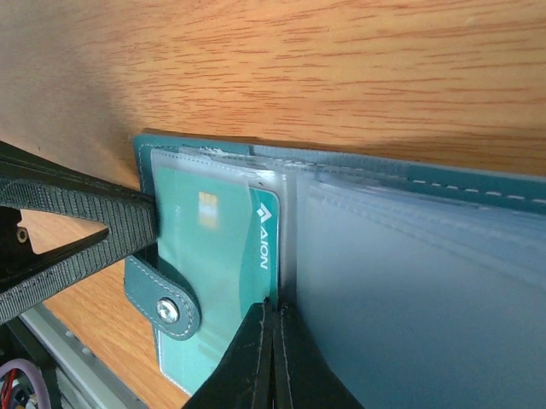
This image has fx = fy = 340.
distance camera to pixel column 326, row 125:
8 centimetres
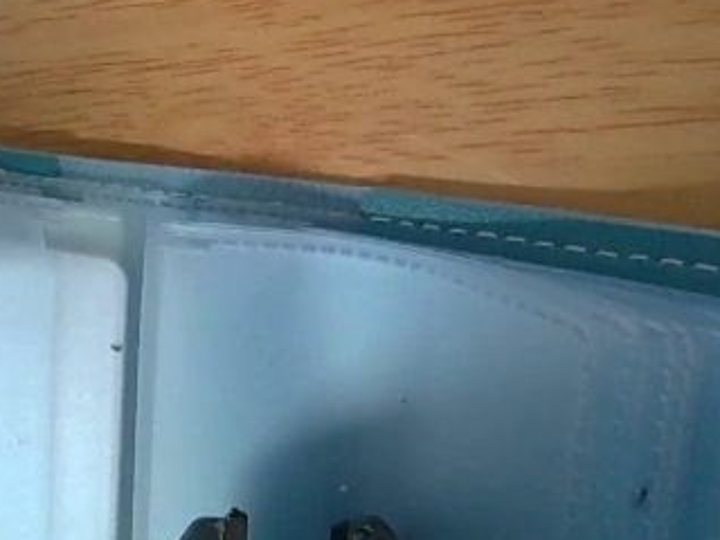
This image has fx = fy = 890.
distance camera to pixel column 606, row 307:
8 centimetres
